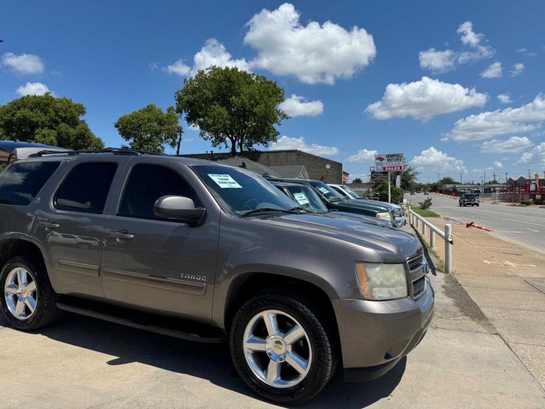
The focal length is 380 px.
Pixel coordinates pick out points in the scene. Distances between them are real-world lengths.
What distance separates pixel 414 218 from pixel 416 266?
647 inches

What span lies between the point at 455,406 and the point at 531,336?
2108mm

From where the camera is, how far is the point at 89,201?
378 cm

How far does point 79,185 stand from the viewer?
3910 mm

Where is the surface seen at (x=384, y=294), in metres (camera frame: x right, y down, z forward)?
(0.78, 0.63, 2.63)

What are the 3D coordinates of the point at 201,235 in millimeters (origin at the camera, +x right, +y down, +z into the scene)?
(-573, 254, 3061)

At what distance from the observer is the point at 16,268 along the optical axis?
4.10 meters

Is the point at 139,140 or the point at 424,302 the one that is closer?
the point at 424,302

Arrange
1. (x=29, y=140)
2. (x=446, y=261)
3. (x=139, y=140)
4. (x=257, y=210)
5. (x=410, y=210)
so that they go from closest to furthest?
1. (x=257, y=210)
2. (x=446, y=261)
3. (x=410, y=210)
4. (x=29, y=140)
5. (x=139, y=140)

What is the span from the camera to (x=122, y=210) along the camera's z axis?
11.6 ft

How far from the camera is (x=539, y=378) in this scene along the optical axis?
3.28 meters

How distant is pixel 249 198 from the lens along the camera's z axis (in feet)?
11.8

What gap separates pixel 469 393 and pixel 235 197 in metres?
2.52

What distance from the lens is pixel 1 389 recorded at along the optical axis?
2.96 meters

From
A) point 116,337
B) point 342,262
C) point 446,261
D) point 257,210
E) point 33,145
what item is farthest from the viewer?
point 33,145

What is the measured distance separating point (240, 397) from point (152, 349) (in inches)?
51.4

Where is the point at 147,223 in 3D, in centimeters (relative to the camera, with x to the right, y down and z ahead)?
(-111, 17, 334)

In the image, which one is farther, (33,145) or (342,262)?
(33,145)

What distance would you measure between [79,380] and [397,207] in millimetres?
10204

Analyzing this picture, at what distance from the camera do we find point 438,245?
11.3m

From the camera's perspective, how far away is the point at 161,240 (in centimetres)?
320

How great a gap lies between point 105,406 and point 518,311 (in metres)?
5.15

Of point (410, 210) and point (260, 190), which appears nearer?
point (260, 190)
